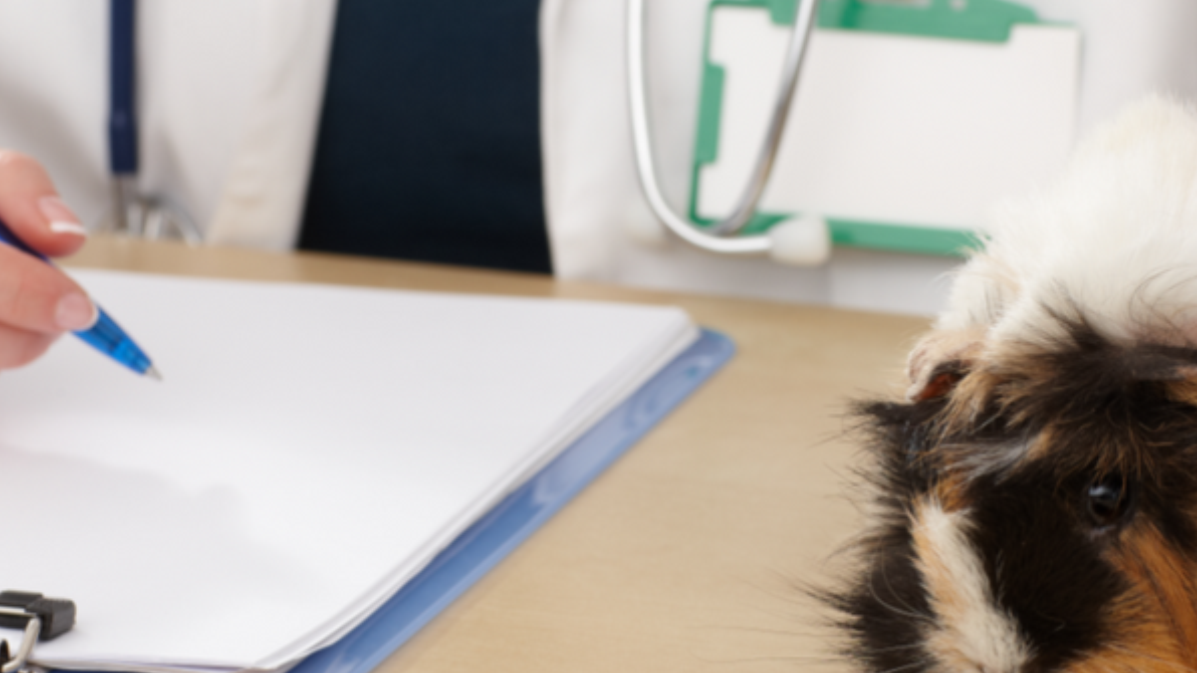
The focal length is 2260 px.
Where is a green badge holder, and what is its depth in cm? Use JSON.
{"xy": [886, 113], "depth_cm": 62.1}
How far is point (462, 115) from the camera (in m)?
0.688
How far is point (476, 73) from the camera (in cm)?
68.6
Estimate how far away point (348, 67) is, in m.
0.683
